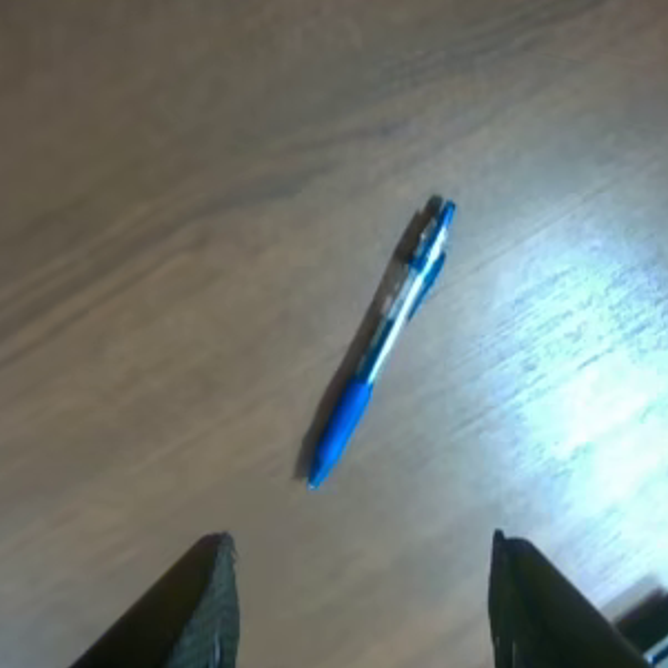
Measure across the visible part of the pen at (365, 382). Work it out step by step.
Actual size ≈ 14.5 cm
Edges: (313, 489), (453, 205)
Apparent size = √((453 − 313)² + (489 − 205)²) = 317 px
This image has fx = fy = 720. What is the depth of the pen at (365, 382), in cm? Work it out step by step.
Depth = focal length × actual size / apparent size = 720 × 14.5 / 317 = 32.9 cm
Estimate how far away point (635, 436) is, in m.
0.384
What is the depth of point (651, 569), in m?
0.410
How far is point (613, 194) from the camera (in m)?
0.345
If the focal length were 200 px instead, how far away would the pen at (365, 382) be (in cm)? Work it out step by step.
Depth = focal length × actual size / apparent size = 200 × 14.5 / 317 = 9.1 cm
